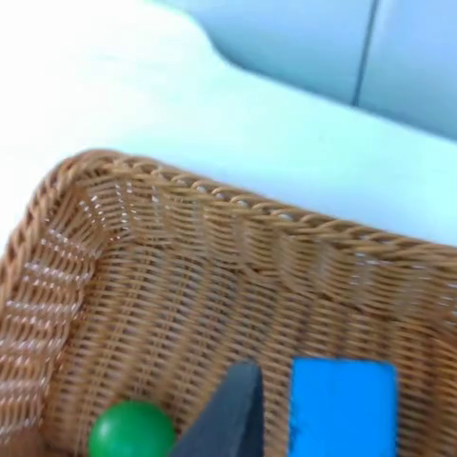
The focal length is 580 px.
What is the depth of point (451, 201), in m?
0.374
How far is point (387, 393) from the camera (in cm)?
26.9
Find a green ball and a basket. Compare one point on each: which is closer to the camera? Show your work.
Green ball: pixel (132, 428), depth ≈ 28.7 cm
Basket: pixel (146, 275), depth ≈ 34.5 cm
Comparison: 28.7 < 34.5
Closer: green ball
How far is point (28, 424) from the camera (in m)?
0.315
